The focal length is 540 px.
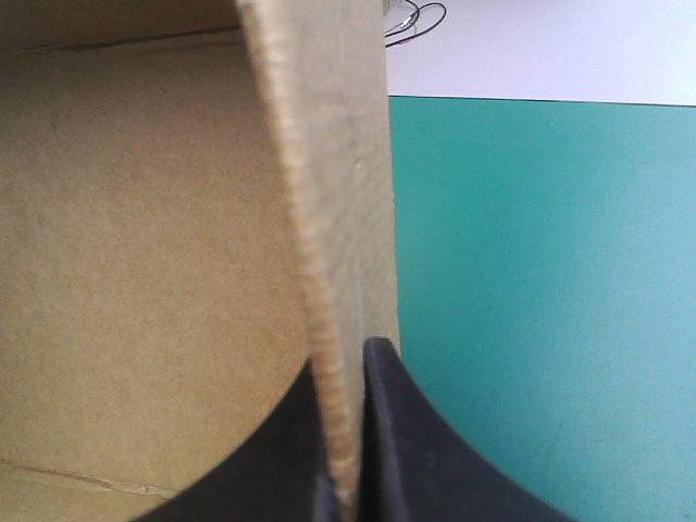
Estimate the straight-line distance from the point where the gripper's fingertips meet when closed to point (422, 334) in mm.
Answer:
328

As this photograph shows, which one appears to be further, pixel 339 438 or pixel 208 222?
pixel 208 222

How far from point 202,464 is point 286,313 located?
0.076m

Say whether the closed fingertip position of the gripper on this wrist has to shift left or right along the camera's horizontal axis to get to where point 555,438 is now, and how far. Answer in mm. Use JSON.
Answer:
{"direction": "right", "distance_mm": 137}

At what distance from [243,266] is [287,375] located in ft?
0.144

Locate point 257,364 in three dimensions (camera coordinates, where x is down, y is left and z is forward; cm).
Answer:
(4.9, 3.4, 20.2)

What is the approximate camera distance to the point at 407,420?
8.4cm

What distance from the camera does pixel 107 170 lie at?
202mm

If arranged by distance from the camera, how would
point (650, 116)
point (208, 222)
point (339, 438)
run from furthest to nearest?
point (650, 116)
point (208, 222)
point (339, 438)

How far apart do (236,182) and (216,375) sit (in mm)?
76

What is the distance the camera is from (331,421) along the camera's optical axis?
0.084m

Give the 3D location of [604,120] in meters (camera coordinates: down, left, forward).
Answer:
(-0.104, -0.232, 0.488)

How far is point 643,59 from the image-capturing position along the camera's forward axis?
521mm

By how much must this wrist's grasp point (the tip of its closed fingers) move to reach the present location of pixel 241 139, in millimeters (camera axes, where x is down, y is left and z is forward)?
(-65, 37, 63)

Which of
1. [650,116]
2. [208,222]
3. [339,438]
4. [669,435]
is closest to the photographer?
[339,438]

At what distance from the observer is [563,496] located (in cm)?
34.1

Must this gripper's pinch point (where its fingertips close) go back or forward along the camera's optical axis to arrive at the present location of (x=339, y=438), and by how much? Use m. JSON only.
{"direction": "back", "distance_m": 0.036}

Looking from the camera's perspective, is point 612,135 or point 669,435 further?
point 612,135

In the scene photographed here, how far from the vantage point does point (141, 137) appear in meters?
0.195

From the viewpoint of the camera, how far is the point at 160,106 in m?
0.190

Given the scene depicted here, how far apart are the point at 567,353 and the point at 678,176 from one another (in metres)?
0.172

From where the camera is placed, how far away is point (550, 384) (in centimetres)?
38.0

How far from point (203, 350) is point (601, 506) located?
27.1 cm

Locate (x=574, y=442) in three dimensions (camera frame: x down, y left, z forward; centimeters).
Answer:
(13.5, -14.9, 35.5)

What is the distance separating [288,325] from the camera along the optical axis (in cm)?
19.6

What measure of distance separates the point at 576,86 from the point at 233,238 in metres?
0.458

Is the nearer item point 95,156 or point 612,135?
point 95,156
